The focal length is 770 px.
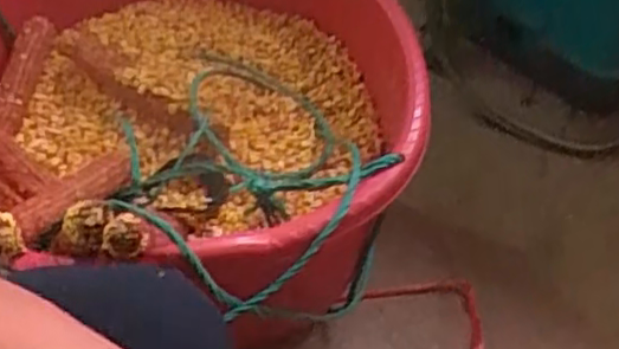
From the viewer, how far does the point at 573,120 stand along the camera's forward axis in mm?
1107

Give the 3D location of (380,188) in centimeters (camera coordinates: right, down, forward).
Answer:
(5.8, 1.2, 63.1)

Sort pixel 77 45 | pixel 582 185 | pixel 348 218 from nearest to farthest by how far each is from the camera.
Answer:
1. pixel 348 218
2. pixel 77 45
3. pixel 582 185

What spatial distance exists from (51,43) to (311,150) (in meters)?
0.31

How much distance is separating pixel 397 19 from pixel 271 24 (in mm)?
147

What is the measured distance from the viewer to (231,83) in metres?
0.83

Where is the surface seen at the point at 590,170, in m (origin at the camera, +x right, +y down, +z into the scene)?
(0.404, -0.005, 1.096)

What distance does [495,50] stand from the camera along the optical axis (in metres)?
1.16

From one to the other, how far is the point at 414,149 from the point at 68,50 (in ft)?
1.32

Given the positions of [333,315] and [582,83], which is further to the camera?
[582,83]

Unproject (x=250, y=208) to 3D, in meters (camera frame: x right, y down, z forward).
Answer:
(-0.052, 0.031, 0.690)

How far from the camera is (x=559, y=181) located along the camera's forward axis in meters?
1.10

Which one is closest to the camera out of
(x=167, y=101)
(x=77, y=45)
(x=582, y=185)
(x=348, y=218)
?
(x=348, y=218)

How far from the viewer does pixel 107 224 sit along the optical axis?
51.8cm

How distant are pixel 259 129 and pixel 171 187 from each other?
0.471ft

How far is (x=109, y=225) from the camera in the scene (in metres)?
0.51

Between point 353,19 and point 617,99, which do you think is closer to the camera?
point 353,19

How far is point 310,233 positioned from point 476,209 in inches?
22.65

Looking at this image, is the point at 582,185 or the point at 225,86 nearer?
the point at 225,86

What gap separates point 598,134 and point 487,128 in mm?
163

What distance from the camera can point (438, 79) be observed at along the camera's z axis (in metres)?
1.13

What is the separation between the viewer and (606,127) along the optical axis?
3.630 feet

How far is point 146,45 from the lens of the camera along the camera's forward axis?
0.89 meters
